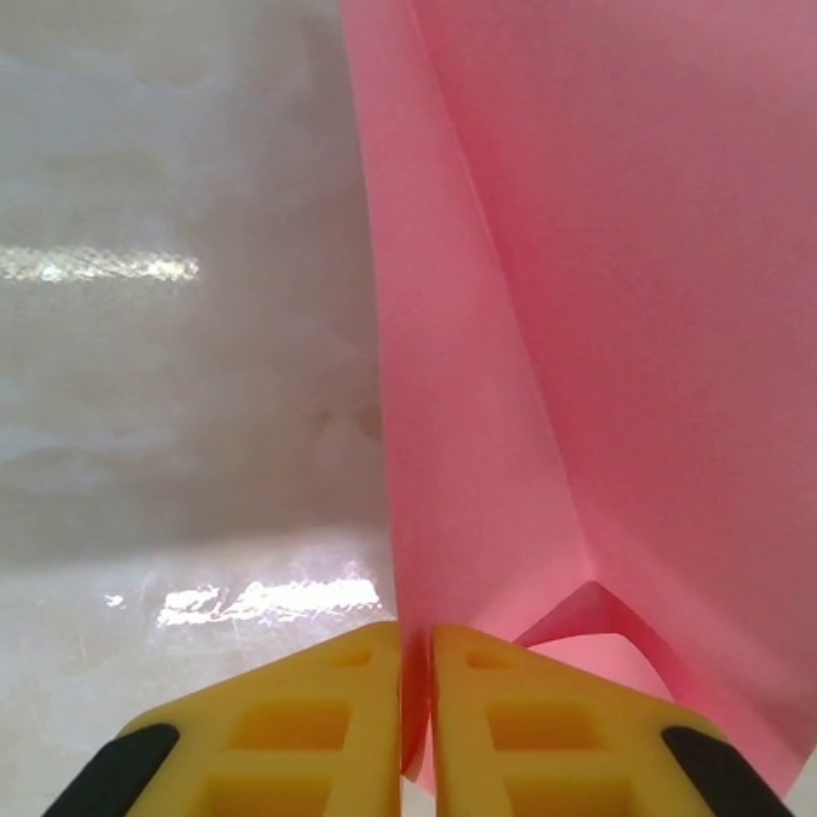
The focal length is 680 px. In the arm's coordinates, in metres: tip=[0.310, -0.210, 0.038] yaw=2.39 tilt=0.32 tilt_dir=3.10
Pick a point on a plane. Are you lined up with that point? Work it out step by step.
Plane: at (705, 333)
Where the gripper would land: (386, 572)
Error right in the picture ≈ 0.055 m
Error up in the picture ≈ 0.041 m
Picture right, in the arm's axes = (cos(yaw), sin(yaw)) = (cos(2.39), sin(2.39)) = (-0.731, 0.683)
Picture up, in the arm's axes = (-sin(yaw), cos(yaw)) = (-0.683, -0.731)
Move = error right · picture right + error up · picture up = 0.055 · (-0.731, 0.683) + 0.041 · (-0.683, -0.731) = (-0.068, 0.008) m
New position = tip + move = (0.310, -0.210) + (-0.068, 0.008) = (0.242, -0.202) m
Distance to move = √((-0.068)² + 0.008²) = 0.068 m
Lined up (within 0.02 m)? 0.068 ≥ 0.02, so no
